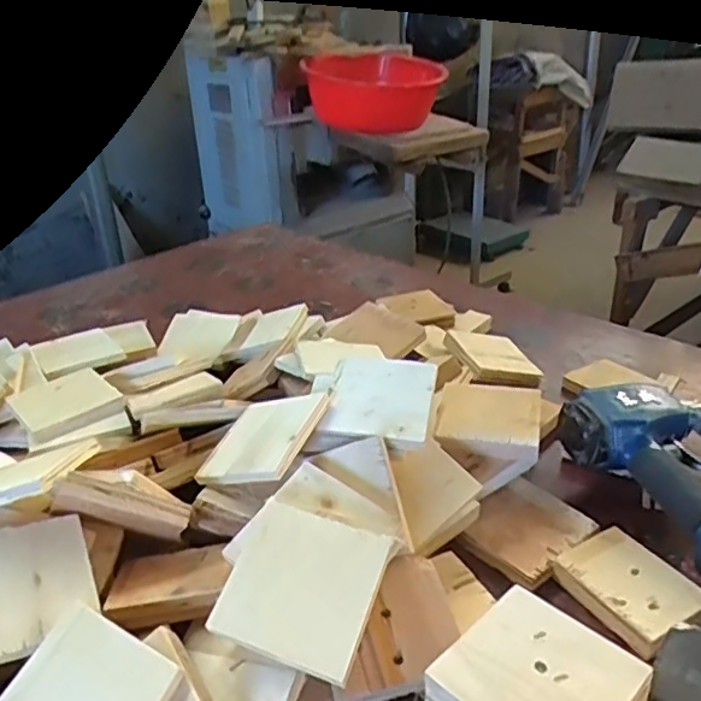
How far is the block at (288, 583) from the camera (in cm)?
41.8
